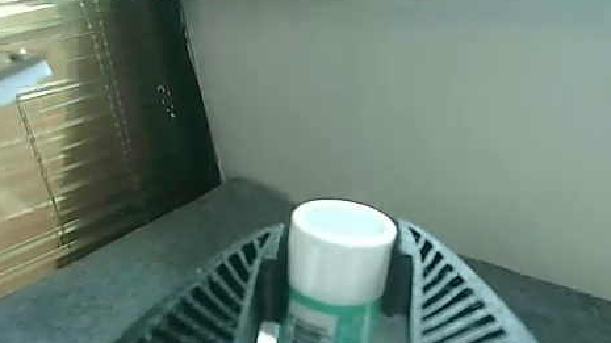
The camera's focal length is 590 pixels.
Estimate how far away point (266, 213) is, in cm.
66.4
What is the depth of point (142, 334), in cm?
9.1
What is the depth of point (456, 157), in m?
0.502
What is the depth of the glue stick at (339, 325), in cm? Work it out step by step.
Actual span ≈ 1.7 cm
Endpoints: (286, 319), (370, 329)
Span in pixels = √((370 − 286)² + (329 − 319)²) = 85 px
Depth = focal length × actual span ÷ span in pixels = 590 × 1.7 ÷ 85 = 11.8 cm
